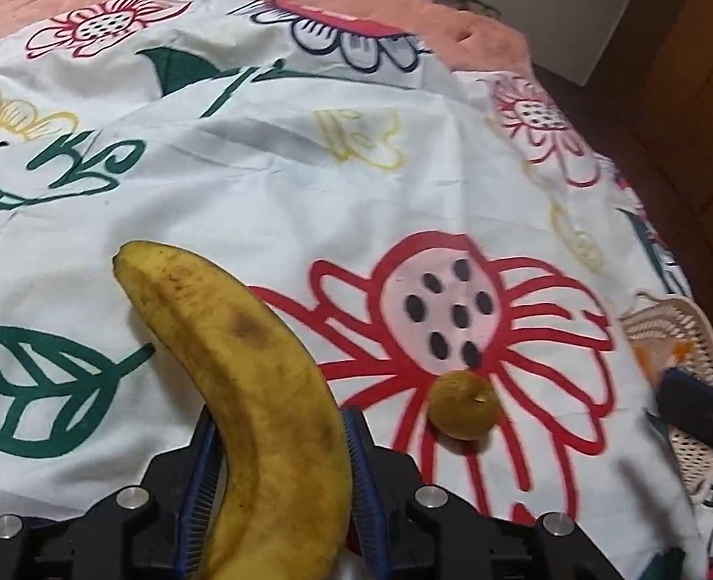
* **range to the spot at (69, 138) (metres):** 0.174
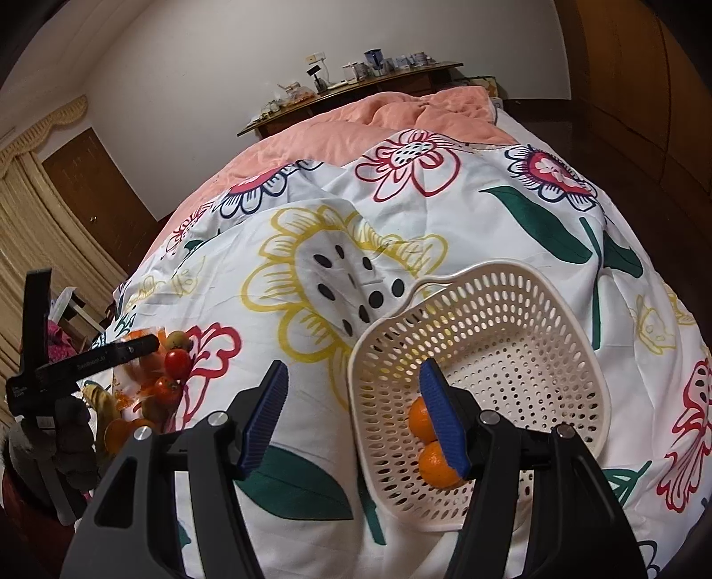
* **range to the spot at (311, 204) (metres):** 0.327
